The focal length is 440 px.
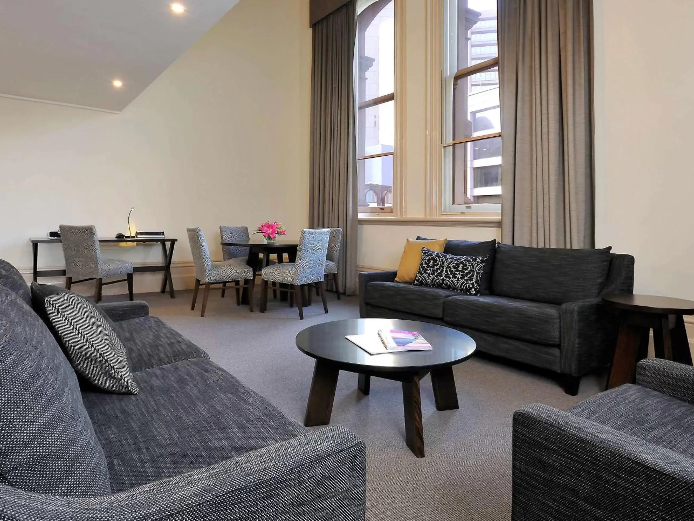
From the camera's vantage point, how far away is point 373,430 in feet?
6.37

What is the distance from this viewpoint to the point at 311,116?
245 inches

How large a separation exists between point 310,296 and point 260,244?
98cm

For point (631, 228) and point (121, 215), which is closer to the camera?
point (631, 228)

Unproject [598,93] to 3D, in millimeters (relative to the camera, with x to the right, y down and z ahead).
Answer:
(1808, -1199, 3202)

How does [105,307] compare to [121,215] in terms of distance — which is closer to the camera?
[105,307]

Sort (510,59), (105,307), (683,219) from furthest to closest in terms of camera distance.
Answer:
(510,59)
(683,219)
(105,307)

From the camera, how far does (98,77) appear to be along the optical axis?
3881mm

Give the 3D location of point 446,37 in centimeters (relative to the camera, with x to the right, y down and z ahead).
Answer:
(102, -230, 455)

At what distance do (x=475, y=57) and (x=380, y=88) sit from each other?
1.39m

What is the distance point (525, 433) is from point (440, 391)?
3.63 feet

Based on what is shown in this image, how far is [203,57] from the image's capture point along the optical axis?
5638 mm

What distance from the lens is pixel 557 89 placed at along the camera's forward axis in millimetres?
3403

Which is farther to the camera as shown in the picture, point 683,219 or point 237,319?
point 237,319

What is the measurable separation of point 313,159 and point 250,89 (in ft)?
4.24

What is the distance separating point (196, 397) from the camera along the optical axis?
4.28 ft

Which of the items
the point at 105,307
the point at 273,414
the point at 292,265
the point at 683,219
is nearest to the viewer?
the point at 273,414

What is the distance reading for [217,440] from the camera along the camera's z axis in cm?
105

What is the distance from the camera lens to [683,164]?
2.83 meters

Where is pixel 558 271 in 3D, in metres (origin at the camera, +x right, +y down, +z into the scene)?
(1.43, 0.07, 3.01)

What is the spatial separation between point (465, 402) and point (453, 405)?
0.14m

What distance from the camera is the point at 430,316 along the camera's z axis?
10.8 feet

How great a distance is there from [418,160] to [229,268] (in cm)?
230
